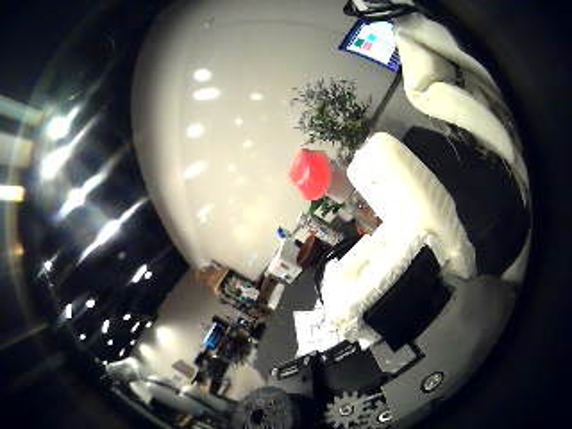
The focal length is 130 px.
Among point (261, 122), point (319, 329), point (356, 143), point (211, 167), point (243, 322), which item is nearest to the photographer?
point (319, 329)

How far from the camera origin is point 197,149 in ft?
3.218

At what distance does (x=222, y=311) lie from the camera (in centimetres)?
409.2

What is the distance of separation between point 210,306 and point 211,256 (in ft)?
11.401

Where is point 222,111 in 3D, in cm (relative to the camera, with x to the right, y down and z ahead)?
(-40.2, -66.0, 71.1)

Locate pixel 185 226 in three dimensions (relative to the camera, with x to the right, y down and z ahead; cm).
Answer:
(-208.8, 29.4, 246.7)

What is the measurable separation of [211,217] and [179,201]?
106.5 cm

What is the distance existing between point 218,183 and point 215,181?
0.044 meters

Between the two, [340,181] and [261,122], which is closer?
[340,181]

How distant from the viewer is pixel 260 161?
86.8cm

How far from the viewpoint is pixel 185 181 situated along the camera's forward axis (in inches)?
52.29

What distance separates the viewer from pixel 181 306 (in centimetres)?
370.2

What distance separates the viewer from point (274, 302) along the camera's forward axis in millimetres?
1230

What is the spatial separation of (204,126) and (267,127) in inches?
21.07

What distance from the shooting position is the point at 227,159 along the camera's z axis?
0.948 metres

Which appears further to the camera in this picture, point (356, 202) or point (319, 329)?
point (319, 329)

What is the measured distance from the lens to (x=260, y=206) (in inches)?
43.98

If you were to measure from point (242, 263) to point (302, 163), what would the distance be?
2163mm

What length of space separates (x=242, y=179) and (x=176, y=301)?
6100 millimetres

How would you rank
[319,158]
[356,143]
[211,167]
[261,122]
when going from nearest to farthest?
1. [319,158]
2. [356,143]
3. [261,122]
4. [211,167]

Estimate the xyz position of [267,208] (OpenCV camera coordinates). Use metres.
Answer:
(-0.136, -0.032, 1.101)

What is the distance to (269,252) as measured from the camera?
148.8 centimetres
